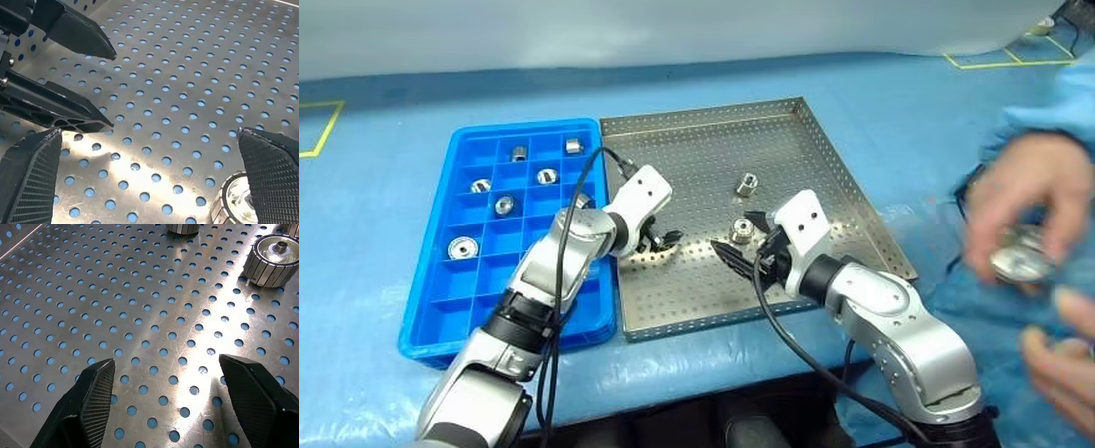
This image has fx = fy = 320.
> What's the depth to the point at (255, 194)?
[A] 24 centimeters
[B] 6 centimeters
[C] 10 centimeters
[D] 16 centimeters
C
> Measure how far the ribbed roller at pixel (237, 213) and the point at (28, 94) are from each other.
[A] 4 centimeters
[B] 6 centimeters
[C] 9 centimeters
[D] 13 centimeters
D
> Which is the far one, the point at (122, 124) or the ribbed roller at pixel (237, 213)?
[A] the ribbed roller at pixel (237, 213)
[B] the point at (122, 124)
B
> Which one is closer up, the point at (111, 97) or the point at (243, 192)?
[A] the point at (243, 192)
[B] the point at (111, 97)
A
> What's the camera's distance to the point at (76, 26)?
[A] 23 centimeters
[B] 44 centimeters
[C] 12 centimeters
[D] 6 centimeters
A
> What distance is the point at (28, 94) from the camera at?
[A] 18 centimeters
[B] 28 centimeters
[C] 46 centimeters
A
> How far off is the point at (9, 67) from whoever took this picture?
[A] 17 centimeters
[B] 8 centimeters
A
> Checking: how far is the point at (243, 192) from the point at (9, 67)?
[A] 15 centimeters
[B] 31 centimeters
A
